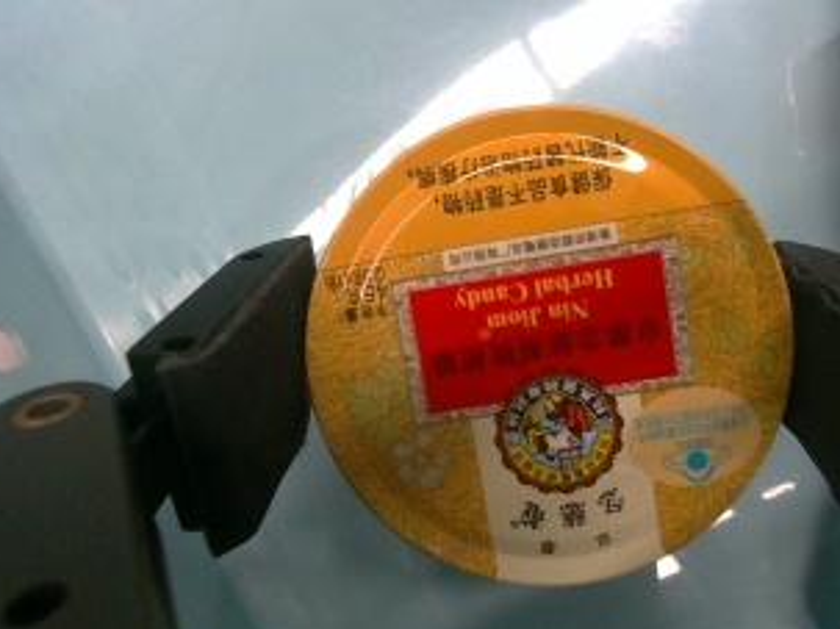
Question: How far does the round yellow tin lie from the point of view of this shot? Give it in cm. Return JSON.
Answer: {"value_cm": 7.3}

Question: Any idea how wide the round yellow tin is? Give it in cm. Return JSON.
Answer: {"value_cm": 5.9}

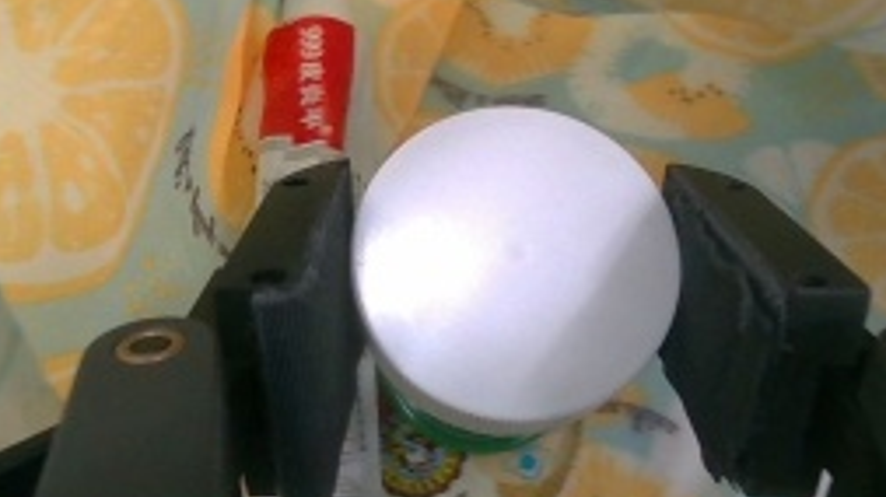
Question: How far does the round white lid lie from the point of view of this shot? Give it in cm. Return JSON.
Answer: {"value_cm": 9.8}

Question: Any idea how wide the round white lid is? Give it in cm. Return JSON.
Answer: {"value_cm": 4.3}

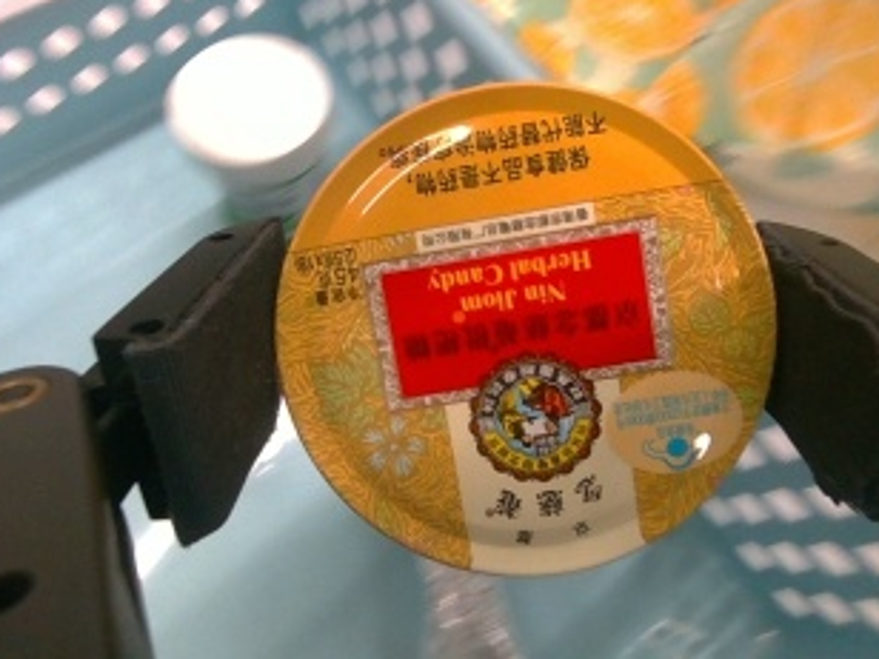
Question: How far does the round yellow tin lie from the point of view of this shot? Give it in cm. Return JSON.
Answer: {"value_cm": 7.6}

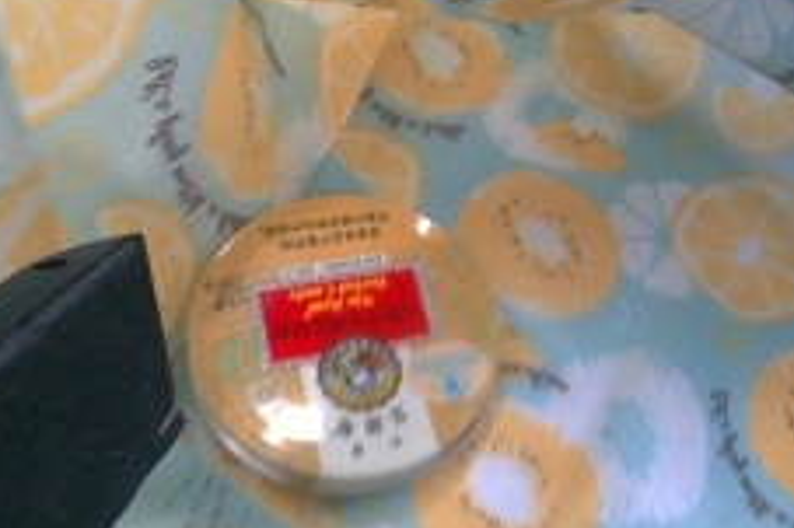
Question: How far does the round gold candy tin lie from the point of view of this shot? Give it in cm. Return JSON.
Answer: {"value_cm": 17.2}

